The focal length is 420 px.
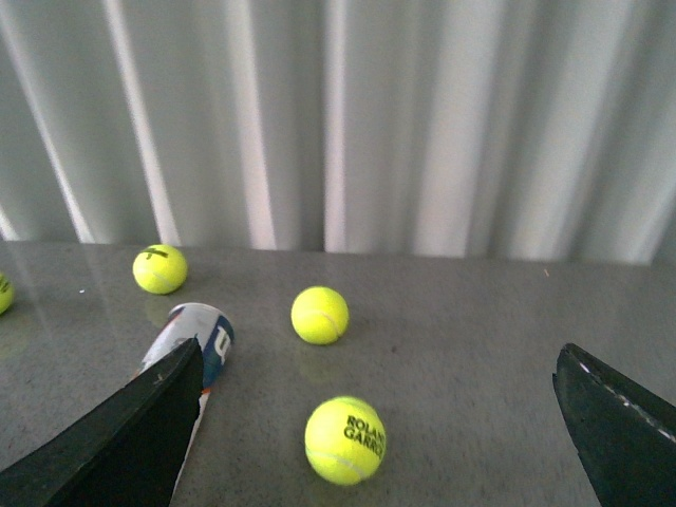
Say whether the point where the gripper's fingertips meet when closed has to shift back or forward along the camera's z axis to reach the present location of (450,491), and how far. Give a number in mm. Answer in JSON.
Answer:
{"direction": "forward", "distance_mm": 251}

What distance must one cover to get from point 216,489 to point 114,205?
526mm

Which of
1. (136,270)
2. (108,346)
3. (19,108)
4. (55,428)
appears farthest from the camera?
(19,108)

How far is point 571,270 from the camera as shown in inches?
26.11

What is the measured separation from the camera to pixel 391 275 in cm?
64.6

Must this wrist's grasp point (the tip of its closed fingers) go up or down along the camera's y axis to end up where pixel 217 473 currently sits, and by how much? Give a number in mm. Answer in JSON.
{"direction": "down", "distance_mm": 164}

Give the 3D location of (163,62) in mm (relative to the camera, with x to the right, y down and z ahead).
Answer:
(-237, -265, 564)

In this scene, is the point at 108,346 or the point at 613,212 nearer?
the point at 108,346

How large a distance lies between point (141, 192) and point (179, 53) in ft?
0.782

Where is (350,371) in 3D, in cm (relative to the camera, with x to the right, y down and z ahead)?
(1.3, 12.6, 47.0)

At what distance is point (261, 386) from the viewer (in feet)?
1.474

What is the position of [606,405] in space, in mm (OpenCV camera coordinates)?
(53, 29, 82)

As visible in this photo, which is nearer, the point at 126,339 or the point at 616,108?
the point at 126,339

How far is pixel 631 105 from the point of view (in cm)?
59.5

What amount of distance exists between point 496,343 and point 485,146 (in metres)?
0.287

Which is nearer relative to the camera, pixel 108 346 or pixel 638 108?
pixel 108 346

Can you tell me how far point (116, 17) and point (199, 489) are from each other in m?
0.544

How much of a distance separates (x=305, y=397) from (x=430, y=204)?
0.371 m

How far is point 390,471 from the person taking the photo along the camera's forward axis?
1.203 ft

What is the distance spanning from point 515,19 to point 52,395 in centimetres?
69.5

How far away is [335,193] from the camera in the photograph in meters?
0.649

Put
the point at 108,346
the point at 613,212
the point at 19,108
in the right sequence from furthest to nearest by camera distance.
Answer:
the point at 613,212 > the point at 19,108 > the point at 108,346

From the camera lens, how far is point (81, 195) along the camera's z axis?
2.165 feet

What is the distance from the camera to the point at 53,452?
0.211ft

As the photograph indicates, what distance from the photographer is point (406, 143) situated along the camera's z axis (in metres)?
0.635

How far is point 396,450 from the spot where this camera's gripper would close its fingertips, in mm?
326

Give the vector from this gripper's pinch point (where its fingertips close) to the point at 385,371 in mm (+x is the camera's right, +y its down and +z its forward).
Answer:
(44, 104, 371)
